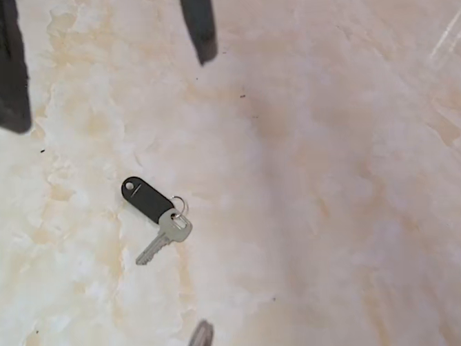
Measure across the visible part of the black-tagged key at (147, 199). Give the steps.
Real size ≈ 4.2 cm
Opposite edges: (124, 180), (163, 213)
Size in the image = √((163 - 124)² + (213 - 180)²) = 51 px
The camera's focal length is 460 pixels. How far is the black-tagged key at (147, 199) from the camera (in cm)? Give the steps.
Depth = focal length × real size / size in the image = 460 × 4.2 / 51 = 37.9 cm
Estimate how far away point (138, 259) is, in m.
0.350
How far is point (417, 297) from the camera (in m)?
0.355
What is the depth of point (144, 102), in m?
0.439
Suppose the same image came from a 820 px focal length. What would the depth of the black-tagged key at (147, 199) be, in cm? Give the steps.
Depth = focal length × real size / size in the image = 820 × 4.2 / 51 = 67.5 cm
